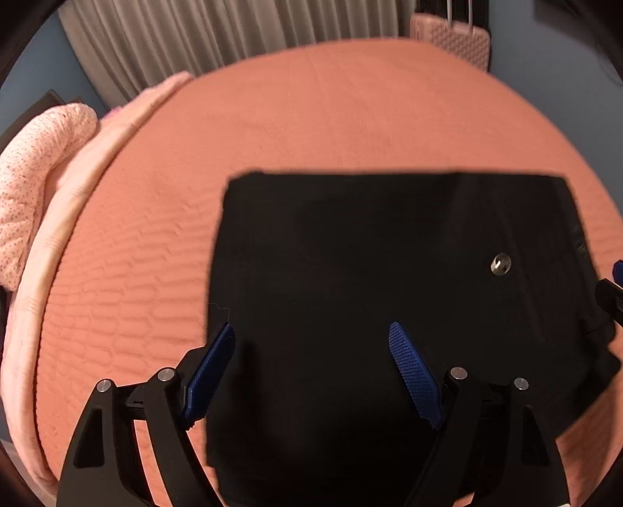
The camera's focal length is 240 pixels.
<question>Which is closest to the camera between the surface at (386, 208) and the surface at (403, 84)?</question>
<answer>The surface at (386, 208) is the nearer one.</answer>
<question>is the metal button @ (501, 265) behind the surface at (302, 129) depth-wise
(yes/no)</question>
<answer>no</answer>
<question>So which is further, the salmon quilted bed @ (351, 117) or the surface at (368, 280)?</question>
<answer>It's the salmon quilted bed @ (351, 117).</answer>
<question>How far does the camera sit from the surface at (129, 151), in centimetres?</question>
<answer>The camera is 45.3 cm from the surface at (129, 151).</answer>
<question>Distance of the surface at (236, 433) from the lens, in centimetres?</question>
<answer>Looks like 12.1 cm.</answer>
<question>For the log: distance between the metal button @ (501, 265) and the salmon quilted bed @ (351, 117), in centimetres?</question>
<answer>29.8 cm or so.</answer>
